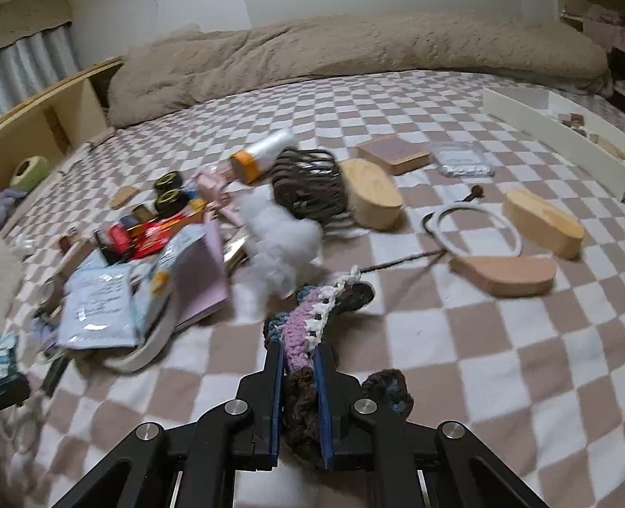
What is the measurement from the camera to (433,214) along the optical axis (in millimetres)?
240

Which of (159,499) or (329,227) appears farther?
(329,227)

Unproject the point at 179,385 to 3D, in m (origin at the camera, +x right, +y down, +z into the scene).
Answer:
(-0.086, 0.084, 0.159)

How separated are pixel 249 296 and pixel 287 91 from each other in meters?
0.674

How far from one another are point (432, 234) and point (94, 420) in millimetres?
290

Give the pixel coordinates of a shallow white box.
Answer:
(566, 139)

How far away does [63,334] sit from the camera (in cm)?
15.3

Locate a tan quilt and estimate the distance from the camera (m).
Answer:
(342, 51), 0.697 m

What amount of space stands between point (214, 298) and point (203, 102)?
852 millimetres

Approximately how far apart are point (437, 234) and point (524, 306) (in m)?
0.092

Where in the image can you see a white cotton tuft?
(282,241)

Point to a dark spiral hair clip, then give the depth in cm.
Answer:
[309,185], 21.1 cm

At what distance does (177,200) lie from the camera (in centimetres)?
32.9

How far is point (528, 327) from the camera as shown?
0.143 meters

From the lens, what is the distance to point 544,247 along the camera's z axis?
0.188 meters

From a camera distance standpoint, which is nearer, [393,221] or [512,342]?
[512,342]

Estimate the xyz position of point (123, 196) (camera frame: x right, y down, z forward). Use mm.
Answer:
(-328, -109, 420)

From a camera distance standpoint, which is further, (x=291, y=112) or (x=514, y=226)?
(x=291, y=112)

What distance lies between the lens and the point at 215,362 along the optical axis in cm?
16.9

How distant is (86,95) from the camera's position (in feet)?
2.345

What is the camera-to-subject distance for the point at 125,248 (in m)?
0.275
